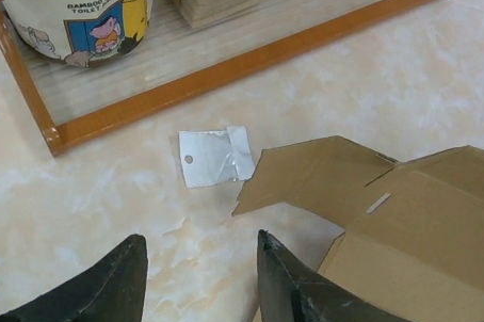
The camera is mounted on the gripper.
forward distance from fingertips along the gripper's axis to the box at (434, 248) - 91 millimeters
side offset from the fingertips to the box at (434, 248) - 181 millimeters right
